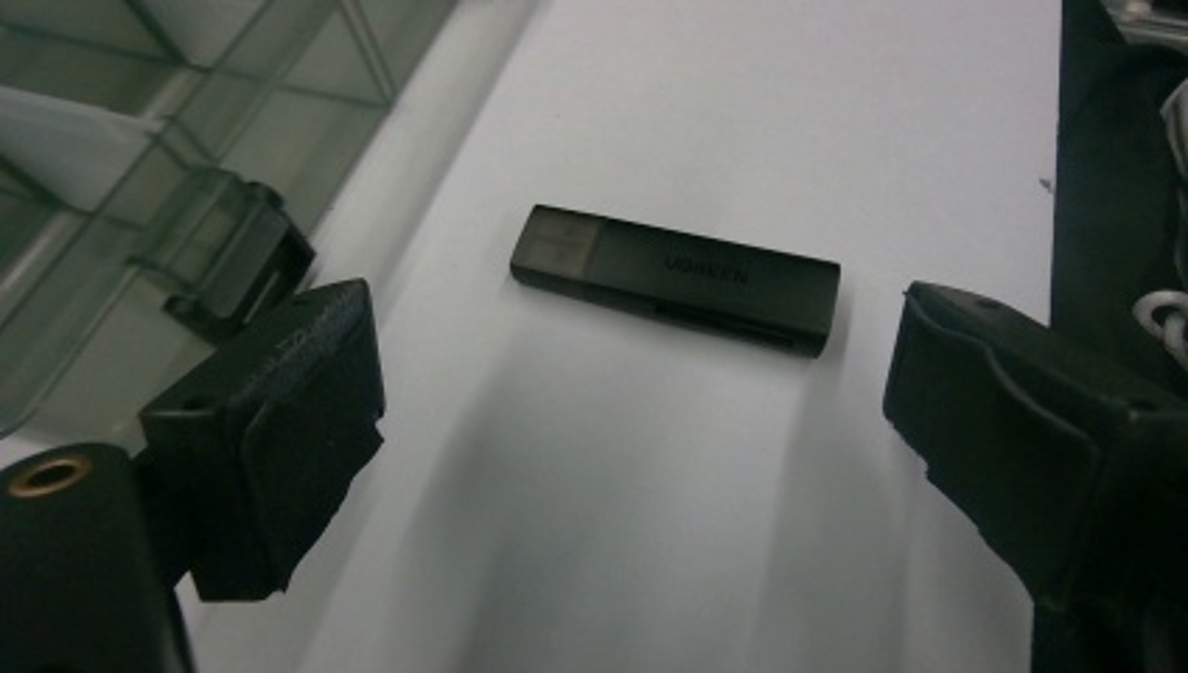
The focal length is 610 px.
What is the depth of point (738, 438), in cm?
10.8
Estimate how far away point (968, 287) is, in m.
0.118
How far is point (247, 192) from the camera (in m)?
0.103
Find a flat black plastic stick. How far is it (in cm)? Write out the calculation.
Position in the image: (673, 276)
Endpoints: (513, 246), (834, 311)
Apparent size = sqrt((834 - 513)^2 + (311 - 246)^2) = 328 px
Physical size: about 6.2 cm
Depth = focal length * physical size / apparent size = 610 * 6.2 / 328 = 11.5 cm
